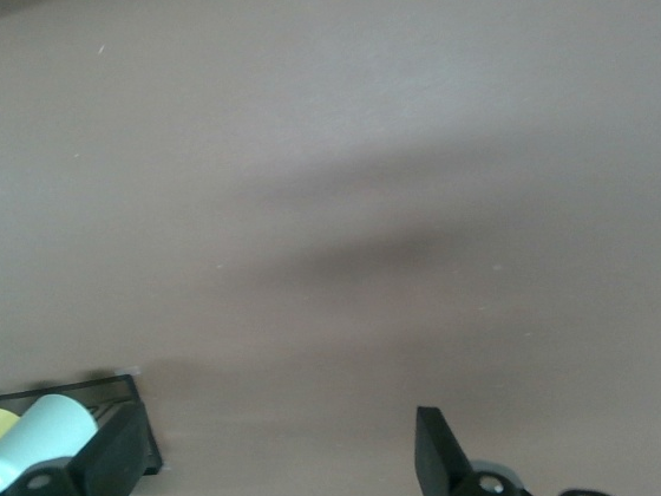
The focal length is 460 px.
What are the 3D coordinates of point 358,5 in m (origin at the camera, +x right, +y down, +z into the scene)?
(0.025, -0.222, 0.417)

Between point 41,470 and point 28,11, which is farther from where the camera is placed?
point 28,11

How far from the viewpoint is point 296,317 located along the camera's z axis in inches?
19.50

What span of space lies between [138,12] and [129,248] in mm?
239

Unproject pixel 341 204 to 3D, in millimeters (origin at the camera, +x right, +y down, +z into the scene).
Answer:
(11, -43, 462)

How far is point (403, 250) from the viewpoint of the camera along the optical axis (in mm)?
467

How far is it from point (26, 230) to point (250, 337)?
0.28 meters

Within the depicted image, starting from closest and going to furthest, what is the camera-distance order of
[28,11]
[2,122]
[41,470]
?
[41,470], [28,11], [2,122]

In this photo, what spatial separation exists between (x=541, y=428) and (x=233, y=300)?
1.195 ft

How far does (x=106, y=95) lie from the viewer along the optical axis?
0.46 meters

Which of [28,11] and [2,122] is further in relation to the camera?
[2,122]

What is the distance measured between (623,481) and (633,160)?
1.150 feet

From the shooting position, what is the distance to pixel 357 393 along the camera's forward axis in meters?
0.51

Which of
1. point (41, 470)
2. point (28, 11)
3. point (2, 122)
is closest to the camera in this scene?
point (41, 470)

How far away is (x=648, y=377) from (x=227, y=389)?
0.45 meters

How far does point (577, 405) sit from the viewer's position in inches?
19.34

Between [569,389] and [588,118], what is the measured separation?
10.87 inches

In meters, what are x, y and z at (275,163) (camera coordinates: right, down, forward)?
(-0.055, -0.085, 0.458)

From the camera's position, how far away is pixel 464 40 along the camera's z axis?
1.365ft

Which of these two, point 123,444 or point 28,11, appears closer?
point 123,444

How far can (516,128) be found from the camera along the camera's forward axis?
0.43 m

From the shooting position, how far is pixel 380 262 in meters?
0.47

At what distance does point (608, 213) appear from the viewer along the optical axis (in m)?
0.44
